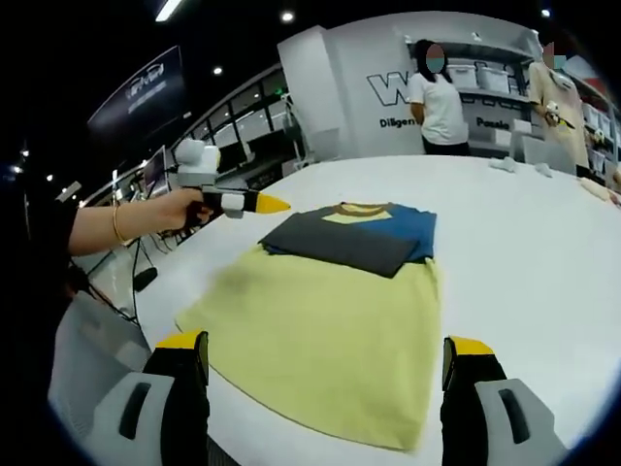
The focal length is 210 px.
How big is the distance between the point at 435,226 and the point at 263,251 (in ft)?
1.091

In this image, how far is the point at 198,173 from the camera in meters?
0.245

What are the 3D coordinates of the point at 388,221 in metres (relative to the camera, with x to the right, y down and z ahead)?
(0.128, -0.041, 0.378)

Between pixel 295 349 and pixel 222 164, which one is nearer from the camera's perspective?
pixel 295 349

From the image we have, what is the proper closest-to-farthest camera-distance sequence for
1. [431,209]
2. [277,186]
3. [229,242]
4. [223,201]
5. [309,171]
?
1. [223,201]
2. [431,209]
3. [229,242]
4. [277,186]
5. [309,171]

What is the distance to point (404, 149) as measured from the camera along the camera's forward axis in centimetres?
229.3

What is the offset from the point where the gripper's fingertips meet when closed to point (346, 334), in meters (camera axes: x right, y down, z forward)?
(0.015, 0.042, 0.076)

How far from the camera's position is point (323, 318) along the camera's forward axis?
23.0cm

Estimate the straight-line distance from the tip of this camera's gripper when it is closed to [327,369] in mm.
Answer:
80

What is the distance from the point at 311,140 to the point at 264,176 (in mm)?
750

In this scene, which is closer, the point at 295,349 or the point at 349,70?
the point at 295,349

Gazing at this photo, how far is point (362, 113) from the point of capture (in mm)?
2251

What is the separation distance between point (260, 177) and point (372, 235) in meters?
2.247

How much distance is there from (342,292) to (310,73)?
2783mm

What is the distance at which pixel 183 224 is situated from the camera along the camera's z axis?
262 mm

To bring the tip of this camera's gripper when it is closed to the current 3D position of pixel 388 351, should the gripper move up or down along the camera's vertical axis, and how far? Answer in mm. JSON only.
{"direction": "down", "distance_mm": 50}

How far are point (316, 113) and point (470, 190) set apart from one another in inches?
92.61

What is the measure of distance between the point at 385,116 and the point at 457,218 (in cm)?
246.1

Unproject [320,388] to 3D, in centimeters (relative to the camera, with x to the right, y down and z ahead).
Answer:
(-0.1, 13.4, 15.5)

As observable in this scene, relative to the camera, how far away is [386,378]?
14.9 centimetres

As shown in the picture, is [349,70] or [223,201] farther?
[349,70]

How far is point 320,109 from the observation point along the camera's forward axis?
215.6cm

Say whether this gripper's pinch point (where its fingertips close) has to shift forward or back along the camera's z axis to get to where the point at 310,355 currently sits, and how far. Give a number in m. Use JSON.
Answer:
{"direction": "forward", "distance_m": 0.062}

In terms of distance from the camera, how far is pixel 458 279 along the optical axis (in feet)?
0.727

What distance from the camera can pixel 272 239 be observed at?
42.5 cm

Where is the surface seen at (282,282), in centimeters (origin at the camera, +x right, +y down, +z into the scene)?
(-5.9, 6.0, 30.4)

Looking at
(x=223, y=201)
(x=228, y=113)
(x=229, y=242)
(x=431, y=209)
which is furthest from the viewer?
(x=228, y=113)
